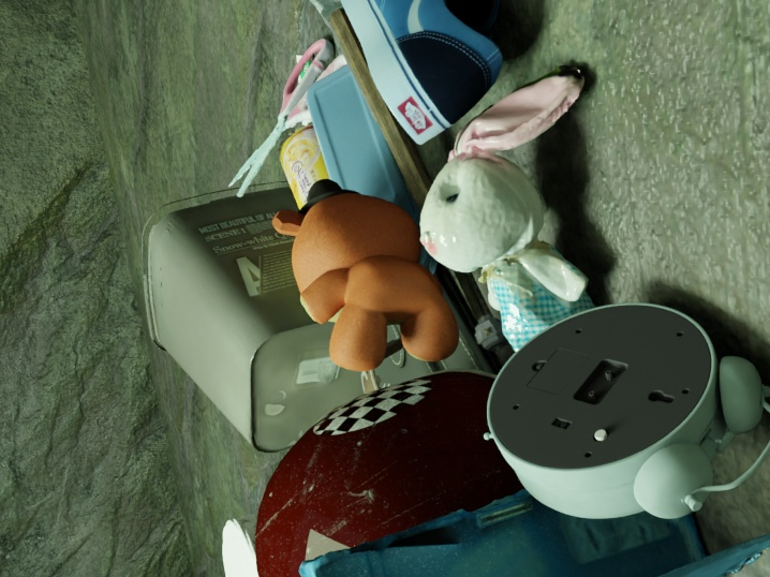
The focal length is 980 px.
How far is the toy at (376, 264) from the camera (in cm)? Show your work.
Opposite edges: (316, 182), (387, 353)
Real size across the line of sight: about 13.7 cm
Size in pixels = sqrt((387 - 316)^2 + (353 - 182)^2) = 185 px
Depth = focal length * real size / size in pixels = 980 * 13.7 / 185 = 72.6 cm
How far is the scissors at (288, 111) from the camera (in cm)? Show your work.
Opposite edges: (330, 40), (242, 197)
Real size across the line of sight: about 16.6 cm
Size in pixels = sqrt((330 - 242)^2 + (197 - 40)^2) = 180 px
Depth = focal length * real size / size in pixels = 980 * 16.6 / 180 = 90.4 cm
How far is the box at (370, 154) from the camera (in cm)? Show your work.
Opposite edges: (337, 69), (415, 224)
Real size across the line of sight: about 14.7 cm
Size in pixels = sqrt((415 - 337)^2 + (224 - 69)^2) = 174 px
Depth = focal length * real size / size in pixels = 980 * 14.7 / 174 = 82.8 cm
